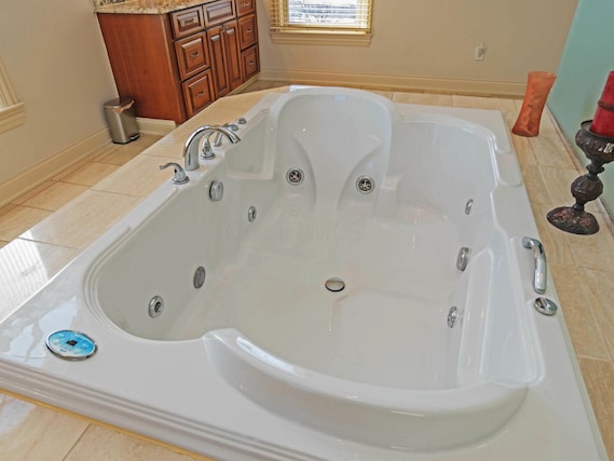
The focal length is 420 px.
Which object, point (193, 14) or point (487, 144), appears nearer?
point (487, 144)

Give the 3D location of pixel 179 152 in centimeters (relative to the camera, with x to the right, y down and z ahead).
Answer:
(-56, -34, 182)

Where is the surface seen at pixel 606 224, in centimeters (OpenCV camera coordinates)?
(91, -2, 130)

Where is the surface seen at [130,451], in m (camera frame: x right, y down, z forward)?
(-0.30, 0.38, 0.72)

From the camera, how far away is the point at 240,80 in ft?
13.1

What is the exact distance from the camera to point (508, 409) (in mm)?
738

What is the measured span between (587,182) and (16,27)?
290cm

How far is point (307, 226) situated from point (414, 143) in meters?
0.64

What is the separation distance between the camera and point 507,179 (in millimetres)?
1478

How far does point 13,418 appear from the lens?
77 centimetres

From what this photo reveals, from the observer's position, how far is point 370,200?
2107mm

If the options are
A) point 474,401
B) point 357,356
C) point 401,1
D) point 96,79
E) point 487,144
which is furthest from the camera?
point 401,1

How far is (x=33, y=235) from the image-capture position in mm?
1282

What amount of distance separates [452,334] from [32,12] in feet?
9.39

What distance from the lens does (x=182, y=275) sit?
4.91 ft

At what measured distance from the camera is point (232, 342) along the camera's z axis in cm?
83

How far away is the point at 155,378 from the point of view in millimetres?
790

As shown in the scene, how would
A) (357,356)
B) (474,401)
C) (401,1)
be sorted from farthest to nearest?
(401,1)
(357,356)
(474,401)

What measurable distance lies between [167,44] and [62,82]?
735 millimetres

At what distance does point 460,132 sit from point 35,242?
172 centimetres

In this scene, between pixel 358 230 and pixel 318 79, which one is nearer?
pixel 358 230

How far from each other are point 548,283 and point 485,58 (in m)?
3.38

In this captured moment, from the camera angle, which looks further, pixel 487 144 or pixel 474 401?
pixel 487 144
